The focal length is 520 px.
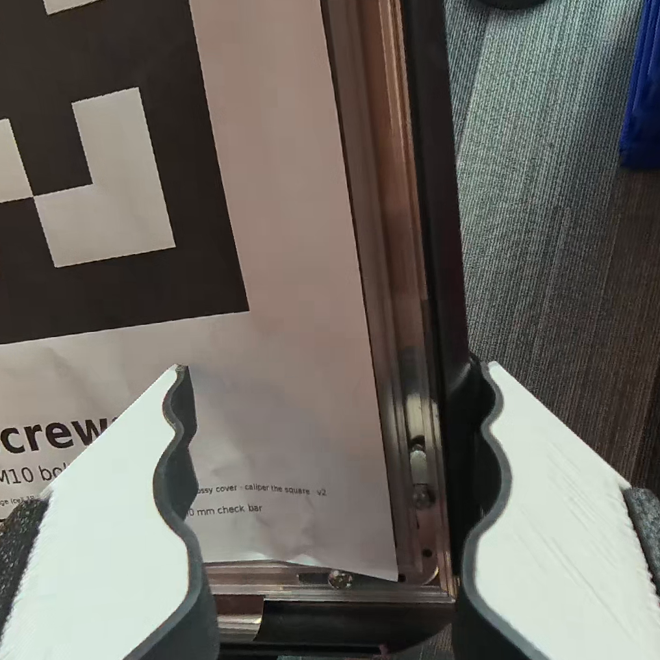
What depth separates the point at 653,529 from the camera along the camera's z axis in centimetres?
7.8

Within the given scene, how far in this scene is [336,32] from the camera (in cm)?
12.7

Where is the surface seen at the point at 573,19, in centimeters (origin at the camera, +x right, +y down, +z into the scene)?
(49.5, -60.7, 118.7)

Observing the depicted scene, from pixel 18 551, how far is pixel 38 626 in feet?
0.05

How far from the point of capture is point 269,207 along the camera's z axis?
0.14 metres

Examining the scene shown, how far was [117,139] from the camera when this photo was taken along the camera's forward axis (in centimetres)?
14.6

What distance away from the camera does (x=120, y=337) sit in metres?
0.16

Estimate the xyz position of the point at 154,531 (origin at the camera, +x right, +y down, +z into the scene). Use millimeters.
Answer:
(-27, 32, 78)

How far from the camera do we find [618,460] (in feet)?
3.13

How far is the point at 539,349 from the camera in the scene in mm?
1047

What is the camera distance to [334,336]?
0.14 m

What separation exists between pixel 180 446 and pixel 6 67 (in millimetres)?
116

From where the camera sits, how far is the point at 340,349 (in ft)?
0.45

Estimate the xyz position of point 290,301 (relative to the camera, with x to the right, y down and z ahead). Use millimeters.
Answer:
(-10, -5, 139)
